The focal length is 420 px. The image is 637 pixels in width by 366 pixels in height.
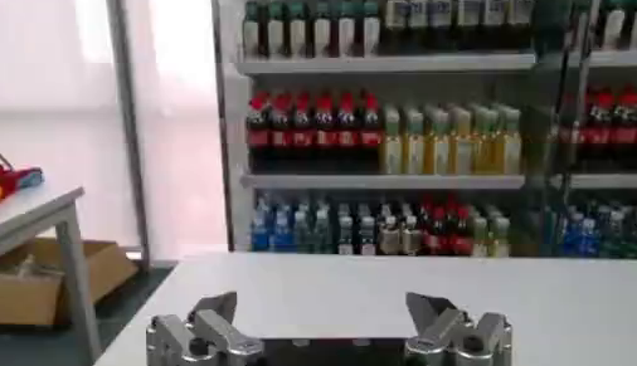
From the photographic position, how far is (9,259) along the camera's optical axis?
80.29 inches

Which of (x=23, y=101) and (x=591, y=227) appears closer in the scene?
(x=591, y=227)

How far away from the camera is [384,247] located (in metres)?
1.387

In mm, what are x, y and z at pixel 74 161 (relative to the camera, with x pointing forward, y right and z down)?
(2050, -1241, -109)

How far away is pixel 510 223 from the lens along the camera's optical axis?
141.5 centimetres

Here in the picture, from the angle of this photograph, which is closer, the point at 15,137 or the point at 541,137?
the point at 541,137

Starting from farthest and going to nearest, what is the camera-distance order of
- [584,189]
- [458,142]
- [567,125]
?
[584,189]
[458,142]
[567,125]

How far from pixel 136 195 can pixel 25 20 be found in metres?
0.953

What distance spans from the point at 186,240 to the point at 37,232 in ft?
4.051

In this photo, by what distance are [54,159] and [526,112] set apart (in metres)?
2.124

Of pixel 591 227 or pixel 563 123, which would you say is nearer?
pixel 563 123

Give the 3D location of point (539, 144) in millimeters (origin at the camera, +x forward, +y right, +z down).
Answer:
(1245, 643, -113)

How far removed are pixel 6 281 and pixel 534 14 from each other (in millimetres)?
2274

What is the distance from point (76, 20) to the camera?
1879 mm

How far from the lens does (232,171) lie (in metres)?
1.286

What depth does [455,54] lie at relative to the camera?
1283 millimetres

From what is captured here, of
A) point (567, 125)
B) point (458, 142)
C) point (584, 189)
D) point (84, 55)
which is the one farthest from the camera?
point (84, 55)

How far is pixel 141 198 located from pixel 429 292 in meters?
1.853

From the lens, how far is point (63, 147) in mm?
2036

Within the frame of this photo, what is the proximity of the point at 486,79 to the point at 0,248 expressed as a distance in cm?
159.5

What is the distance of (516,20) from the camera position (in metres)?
1.264

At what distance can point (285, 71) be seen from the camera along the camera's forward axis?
1293 mm

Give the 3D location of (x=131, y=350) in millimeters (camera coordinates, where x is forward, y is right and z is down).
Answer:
(394, -185, 166)
